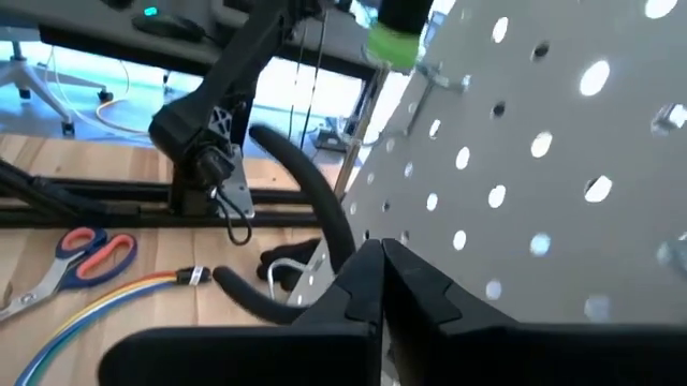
The offset in depth of the spot at pixel (275,110) relative to the spot at pixel (52,162) is 188 centimetres.
The scene depth at the spot at pixel (84,93) is 187 centimetres.
The spot at pixel (283,112) is more remote from the camera than the spot at pixel (146,336) by 236 centimetres.
Given the spot at pixel (112,192) and the spot at pixel (79,110), the farther one from the lens is the spot at pixel (79,110).
Going straight from the spot at pixel (146,336) to the spot at pixel (112,192) covers 52 centimetres.
The spot at pixel (79,110) and the spot at pixel (275,110) sit about 108 centimetres from each other.
